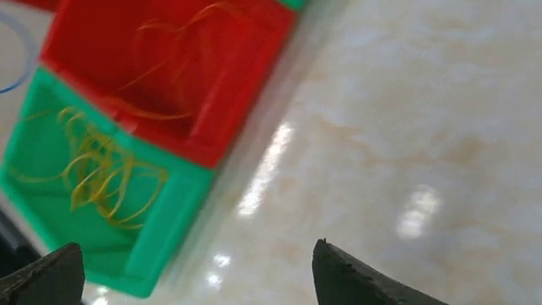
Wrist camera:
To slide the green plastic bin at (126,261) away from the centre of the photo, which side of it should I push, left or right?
right
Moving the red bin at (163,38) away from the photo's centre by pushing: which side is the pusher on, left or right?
right
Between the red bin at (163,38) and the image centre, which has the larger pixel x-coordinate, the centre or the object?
the centre
